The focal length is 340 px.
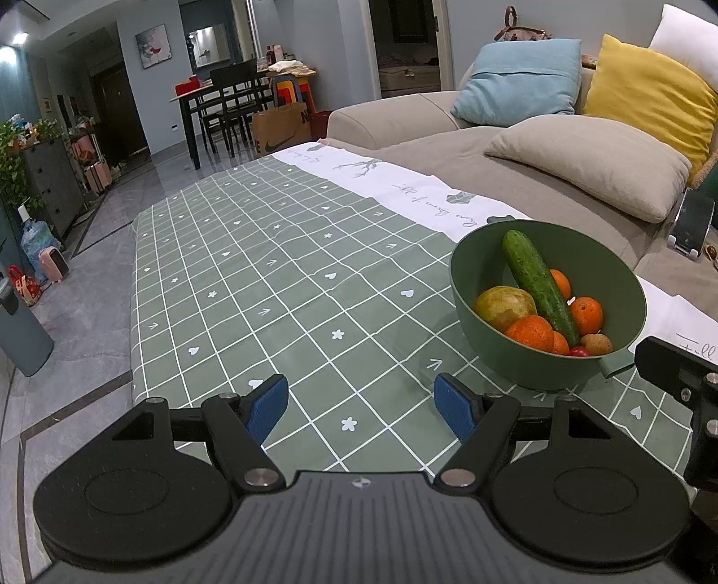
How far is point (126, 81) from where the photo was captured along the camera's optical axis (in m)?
3.22

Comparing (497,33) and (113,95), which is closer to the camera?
(497,33)

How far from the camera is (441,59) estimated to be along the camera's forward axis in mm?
2349

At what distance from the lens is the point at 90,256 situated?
1709 millimetres

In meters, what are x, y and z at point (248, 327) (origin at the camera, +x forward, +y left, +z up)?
(0.379, 0.132, -0.033)

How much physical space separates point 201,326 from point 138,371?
10.4 centimetres

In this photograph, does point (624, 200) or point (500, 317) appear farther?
point (624, 200)

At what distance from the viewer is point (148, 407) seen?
8.0 centimetres

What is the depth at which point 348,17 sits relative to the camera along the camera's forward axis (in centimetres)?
178.4

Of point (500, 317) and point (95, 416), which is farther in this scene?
point (95, 416)

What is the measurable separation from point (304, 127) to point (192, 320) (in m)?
2.43

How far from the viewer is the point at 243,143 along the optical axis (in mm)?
2961

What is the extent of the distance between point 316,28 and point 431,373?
290.1cm

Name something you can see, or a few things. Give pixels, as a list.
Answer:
- red cherry tomato (579, 352)

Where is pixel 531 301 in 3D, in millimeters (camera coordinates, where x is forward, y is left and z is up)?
(273, -153, -1)

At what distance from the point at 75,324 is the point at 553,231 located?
5.825 ft

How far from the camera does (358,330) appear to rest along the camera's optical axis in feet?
1.16

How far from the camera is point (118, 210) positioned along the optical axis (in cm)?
233.9
